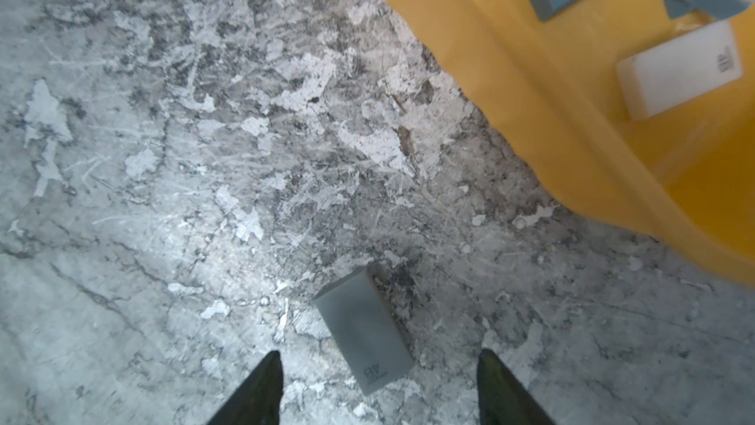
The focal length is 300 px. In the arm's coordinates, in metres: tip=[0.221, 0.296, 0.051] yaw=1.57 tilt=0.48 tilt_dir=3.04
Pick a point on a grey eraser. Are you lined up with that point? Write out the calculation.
Grey eraser: at (364, 330)
Going straight down, the gripper lands at: (380, 331)
Error right in the image: about -0.007 m
Error up in the image: about 0.000 m
Image right, in the arm's axes = (cos(yaw), sin(yaw)) = (cos(1.57), sin(1.57)) = (0.001, 1.000)
Image up, in the arm's axes = (-sin(yaw), cos(yaw)) = (-1.000, 0.001)
Move = error right * image right + error up * image up = -0.007 * (0.001, 1.000) + 0.000 * (-1.000, 0.001) = (0.000, -0.007) m
New position = tip + move = (0.221, 0.296) + (0.000, -0.007) = (0.221, 0.289) m
Distance to move = sqrt(0.000^2 + (-0.007)^2) = 0.007 m
Lined up (within 0.02 m)? 0.007 < 0.02, so yes
